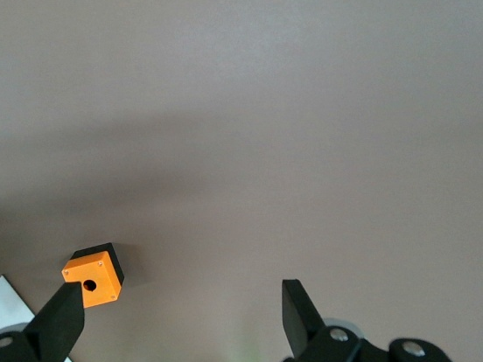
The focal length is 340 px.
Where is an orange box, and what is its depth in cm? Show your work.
Location: (93, 266)
Edges: (84, 249), (102, 303)
Size in pixels = √((102 − 84)² + (303 − 249)²) = 57 px
Real size ≈ 9.6 cm
Distance from the camera = focal length × real size / size in pixels = 340 × 9.6 / 57 = 57.3 cm
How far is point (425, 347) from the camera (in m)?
0.093
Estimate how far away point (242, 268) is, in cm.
62.9
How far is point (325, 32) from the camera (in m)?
0.529
